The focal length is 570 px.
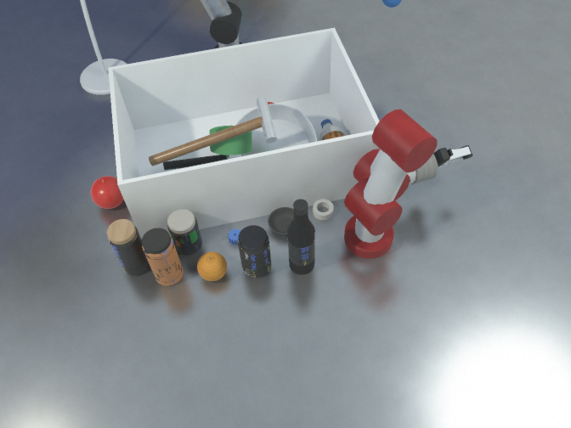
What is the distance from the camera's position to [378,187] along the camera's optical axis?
1.198 meters

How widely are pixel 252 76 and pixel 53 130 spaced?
1.954 feet

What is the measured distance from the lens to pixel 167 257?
122.9 centimetres

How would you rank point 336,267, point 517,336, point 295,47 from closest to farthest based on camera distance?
point 517,336, point 336,267, point 295,47

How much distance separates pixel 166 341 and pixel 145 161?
1.761ft

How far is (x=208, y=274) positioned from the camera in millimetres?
1280

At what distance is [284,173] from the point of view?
4.325 feet

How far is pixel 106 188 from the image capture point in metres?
1.403

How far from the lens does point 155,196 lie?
1.276 m

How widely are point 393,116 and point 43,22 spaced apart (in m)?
1.403

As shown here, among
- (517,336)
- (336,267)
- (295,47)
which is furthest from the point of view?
(295,47)

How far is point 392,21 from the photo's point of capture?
188.5cm

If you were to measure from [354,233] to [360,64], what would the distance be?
26.18 inches

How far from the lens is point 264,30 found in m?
1.881

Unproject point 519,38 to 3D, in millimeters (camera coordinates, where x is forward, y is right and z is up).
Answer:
(1810, 748, 560)

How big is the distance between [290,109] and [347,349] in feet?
2.057

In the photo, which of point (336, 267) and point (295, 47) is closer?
point (336, 267)

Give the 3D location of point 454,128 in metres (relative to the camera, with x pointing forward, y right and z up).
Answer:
(1.585, 0.472, 0.239)

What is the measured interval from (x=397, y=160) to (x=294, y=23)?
95.9 cm

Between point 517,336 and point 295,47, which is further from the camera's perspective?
point 295,47

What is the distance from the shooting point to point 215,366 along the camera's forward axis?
120.0cm

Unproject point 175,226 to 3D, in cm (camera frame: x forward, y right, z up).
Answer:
(128.9, -24.9, -2.8)
